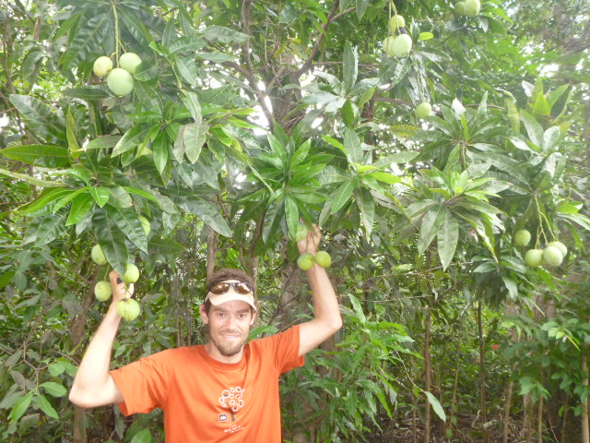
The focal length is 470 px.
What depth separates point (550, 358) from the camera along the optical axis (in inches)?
136

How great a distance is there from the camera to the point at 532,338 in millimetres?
3721

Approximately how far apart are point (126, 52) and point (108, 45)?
0.29 feet

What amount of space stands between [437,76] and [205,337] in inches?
91.1

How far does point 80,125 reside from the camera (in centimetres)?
148

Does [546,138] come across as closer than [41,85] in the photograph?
Yes

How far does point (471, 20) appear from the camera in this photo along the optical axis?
2.40 meters

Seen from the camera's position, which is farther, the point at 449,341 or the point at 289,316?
the point at 449,341

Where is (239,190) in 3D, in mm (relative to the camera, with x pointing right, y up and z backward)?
(-278, 154, -2338)

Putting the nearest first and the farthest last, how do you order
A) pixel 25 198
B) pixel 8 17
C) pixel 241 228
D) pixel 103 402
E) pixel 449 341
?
1. pixel 103 402
2. pixel 241 228
3. pixel 8 17
4. pixel 25 198
5. pixel 449 341

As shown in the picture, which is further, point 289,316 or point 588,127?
point 588,127

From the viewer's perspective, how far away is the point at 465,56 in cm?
266

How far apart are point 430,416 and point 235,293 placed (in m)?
3.81

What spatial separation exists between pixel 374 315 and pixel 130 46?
103 inches

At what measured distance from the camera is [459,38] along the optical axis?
2.48 m

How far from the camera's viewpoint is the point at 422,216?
1963mm

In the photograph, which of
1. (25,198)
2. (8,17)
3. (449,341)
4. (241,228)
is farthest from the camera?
(449,341)

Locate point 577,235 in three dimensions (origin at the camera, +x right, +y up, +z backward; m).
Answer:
(1.22, -0.06, -2.02)

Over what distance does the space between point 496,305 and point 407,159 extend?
4.41 ft

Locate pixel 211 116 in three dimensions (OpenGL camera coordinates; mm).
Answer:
(-239, 300, -1344)

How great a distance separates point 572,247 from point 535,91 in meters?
1.52

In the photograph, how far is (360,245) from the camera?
10.8ft

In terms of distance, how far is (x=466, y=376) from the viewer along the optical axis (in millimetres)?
5250
